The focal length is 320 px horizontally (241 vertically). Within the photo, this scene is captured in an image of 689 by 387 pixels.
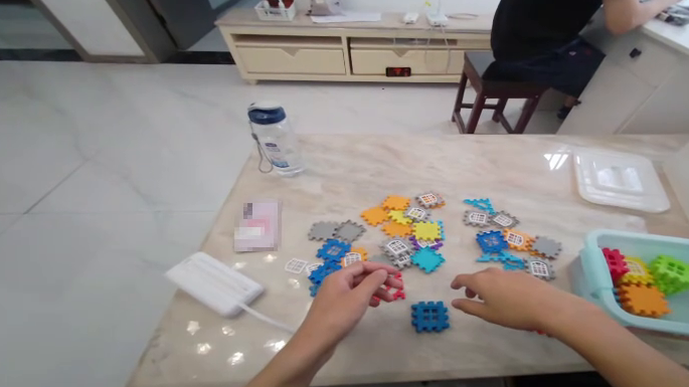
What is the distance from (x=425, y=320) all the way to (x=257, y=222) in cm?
38.1

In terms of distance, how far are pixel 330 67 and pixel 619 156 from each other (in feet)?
5.207

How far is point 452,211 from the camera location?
630mm

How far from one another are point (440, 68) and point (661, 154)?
1.390 metres

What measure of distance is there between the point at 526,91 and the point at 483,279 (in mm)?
1171

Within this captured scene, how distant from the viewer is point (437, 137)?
851mm

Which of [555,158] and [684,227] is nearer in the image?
[684,227]

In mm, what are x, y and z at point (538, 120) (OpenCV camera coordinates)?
(1088, -543, 1597)

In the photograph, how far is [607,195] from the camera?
2.016ft

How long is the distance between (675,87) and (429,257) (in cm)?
94.9

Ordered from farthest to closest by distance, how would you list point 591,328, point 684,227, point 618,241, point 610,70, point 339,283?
point 610,70 > point 684,227 > point 618,241 > point 339,283 > point 591,328

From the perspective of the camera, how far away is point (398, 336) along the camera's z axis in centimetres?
47.9

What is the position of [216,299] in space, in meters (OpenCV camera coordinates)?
(-0.183, 0.209, 0.534)

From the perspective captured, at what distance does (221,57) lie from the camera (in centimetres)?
216.6

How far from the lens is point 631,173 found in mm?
650

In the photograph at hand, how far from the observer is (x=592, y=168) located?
0.685m

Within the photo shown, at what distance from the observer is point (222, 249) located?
24.74 inches

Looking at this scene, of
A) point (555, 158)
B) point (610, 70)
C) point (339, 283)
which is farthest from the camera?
point (610, 70)

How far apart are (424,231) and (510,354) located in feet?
0.925

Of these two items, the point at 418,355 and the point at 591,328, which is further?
the point at 418,355

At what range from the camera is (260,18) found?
1643mm

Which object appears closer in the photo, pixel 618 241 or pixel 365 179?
pixel 618 241

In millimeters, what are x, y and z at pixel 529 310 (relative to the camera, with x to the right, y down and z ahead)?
(188, 159, 301)
